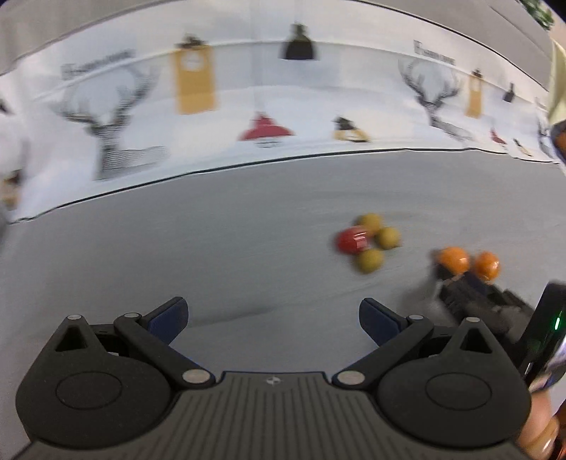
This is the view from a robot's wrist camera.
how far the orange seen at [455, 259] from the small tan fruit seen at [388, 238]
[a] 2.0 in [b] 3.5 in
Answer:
[b] 3.5 in
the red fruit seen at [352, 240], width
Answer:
1.4 in
